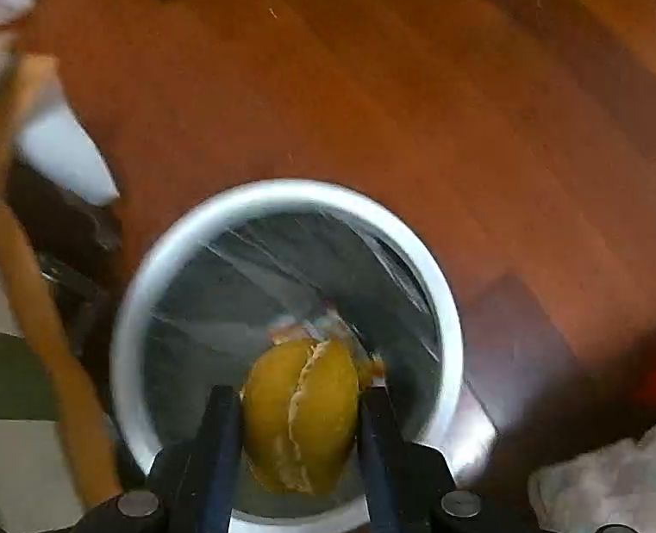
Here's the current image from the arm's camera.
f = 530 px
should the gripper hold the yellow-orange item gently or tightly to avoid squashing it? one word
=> Gently
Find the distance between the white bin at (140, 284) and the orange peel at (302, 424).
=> Roughly 30.3 cm.
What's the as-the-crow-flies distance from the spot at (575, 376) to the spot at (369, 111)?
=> It comes to 42.1 cm.
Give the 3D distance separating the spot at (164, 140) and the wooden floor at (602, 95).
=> It comes to 62.4 cm.
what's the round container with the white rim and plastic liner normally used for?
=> It's normally used for collecting trash.
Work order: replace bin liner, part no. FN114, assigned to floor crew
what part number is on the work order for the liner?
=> The part number is FN114.
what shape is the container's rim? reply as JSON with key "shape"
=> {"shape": "circular"}
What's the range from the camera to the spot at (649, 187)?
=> The camera is 58.3 cm from the spot at (649, 187).
